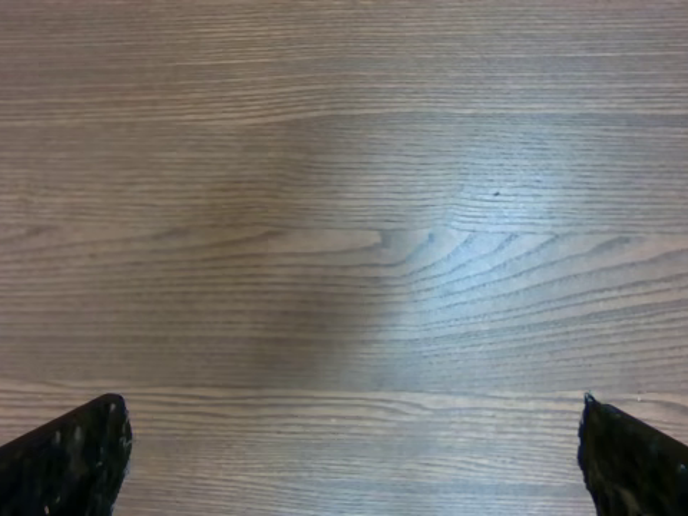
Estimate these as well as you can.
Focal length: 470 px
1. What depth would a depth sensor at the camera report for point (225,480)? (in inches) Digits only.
14.4
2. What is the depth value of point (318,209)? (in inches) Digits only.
14.0
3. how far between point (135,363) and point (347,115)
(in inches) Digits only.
9.9
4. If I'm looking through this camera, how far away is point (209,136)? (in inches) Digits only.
14.1
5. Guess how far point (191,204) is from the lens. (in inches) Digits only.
14.2
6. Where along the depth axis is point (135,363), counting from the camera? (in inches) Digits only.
14.5
